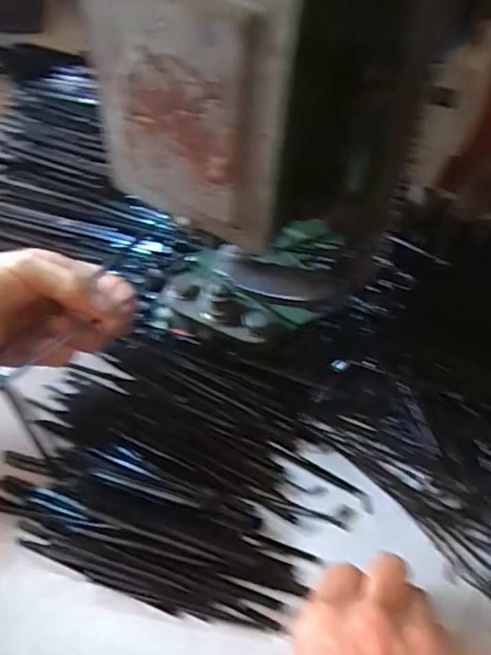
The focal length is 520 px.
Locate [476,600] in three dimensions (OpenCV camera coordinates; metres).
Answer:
(0.130, 0.153, 0.297)

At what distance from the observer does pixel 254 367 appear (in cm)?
36.1

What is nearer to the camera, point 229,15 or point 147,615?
point 229,15

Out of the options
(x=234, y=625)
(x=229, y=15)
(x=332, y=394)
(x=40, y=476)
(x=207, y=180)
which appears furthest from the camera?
(x=332, y=394)

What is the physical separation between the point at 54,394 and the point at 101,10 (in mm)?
242

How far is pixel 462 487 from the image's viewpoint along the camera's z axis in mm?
329

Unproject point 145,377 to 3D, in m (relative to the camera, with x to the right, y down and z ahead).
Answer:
(-0.070, 0.034, 0.365)

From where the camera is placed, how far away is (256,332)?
1.159 ft

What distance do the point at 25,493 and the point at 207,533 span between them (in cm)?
11.2

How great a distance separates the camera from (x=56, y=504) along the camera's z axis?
31.2cm

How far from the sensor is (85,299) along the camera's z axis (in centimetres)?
30.5

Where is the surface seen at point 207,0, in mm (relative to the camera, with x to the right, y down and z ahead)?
(-13, -107, 163)

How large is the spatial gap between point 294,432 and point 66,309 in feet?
0.543

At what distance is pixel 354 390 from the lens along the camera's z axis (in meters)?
0.356

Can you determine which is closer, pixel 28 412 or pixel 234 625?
pixel 234 625

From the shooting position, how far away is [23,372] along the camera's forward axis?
357mm

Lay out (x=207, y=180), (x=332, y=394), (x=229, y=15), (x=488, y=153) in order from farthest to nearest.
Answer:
1. (x=488, y=153)
2. (x=332, y=394)
3. (x=207, y=180)
4. (x=229, y=15)

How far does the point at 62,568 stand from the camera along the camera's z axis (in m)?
0.298

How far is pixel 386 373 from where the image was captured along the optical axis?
14.04 inches

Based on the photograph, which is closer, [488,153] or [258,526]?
[258,526]

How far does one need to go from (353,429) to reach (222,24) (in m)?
0.262

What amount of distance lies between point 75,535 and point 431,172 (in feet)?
1.048

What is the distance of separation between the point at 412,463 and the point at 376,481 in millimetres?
26
